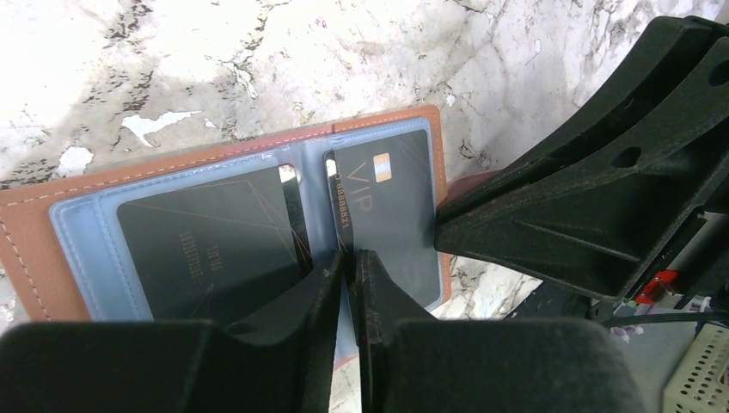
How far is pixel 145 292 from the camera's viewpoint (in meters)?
0.11

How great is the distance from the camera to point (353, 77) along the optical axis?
14.7 centimetres

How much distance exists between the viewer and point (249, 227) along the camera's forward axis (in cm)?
12.5

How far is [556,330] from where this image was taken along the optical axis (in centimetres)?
3.4

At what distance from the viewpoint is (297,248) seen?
0.451 ft

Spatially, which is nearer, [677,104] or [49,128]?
[49,128]

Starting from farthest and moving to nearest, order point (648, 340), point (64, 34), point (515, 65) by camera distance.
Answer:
1. point (648, 340)
2. point (515, 65)
3. point (64, 34)

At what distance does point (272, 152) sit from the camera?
12.8 cm

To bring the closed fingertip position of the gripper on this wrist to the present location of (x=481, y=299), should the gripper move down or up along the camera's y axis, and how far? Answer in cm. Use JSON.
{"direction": "down", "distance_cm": 3.6}

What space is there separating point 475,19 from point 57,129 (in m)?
0.18

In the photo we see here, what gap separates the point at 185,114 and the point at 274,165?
0.03m

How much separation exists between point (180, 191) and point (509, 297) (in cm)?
21.5

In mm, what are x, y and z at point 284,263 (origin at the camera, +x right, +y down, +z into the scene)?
(-30, 19, 135)

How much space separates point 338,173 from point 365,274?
0.05 m

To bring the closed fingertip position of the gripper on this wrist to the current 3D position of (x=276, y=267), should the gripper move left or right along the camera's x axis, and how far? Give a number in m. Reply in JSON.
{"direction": "left", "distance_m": 0.025}

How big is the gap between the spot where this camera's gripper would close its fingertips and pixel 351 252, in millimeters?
3

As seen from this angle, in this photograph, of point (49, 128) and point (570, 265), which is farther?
point (570, 265)

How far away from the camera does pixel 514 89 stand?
212mm

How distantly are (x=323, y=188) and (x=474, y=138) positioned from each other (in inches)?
3.87

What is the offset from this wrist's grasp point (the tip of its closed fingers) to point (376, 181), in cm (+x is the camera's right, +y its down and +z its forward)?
(1.1, -3.1, 0.5)

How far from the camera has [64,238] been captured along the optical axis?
0.10m

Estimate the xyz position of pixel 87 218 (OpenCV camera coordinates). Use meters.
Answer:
(-0.075, 0.002, 0.099)

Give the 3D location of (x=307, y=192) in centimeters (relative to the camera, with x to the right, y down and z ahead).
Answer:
(-2.2, -0.7, 13.7)

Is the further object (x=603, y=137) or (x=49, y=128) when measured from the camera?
(x=603, y=137)

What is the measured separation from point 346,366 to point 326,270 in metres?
0.08

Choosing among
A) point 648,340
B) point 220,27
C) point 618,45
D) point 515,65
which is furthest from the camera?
point 648,340

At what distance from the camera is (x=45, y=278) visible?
0.317 feet
